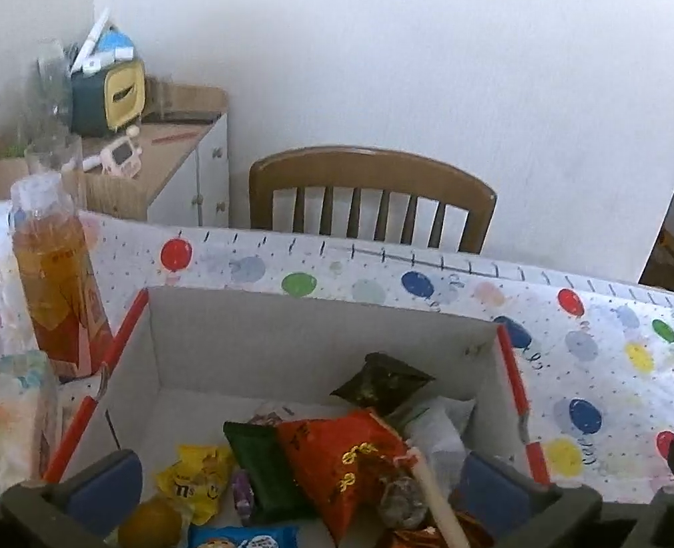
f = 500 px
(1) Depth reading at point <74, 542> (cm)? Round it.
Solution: I'd say 6 cm.
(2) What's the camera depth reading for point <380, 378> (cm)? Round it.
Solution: Somewhere near 36 cm.
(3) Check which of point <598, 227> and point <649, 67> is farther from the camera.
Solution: Point <598, 227>.
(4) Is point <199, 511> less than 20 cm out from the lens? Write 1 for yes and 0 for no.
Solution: 0
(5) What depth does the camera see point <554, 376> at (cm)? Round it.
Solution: I'd estimate 48 cm.
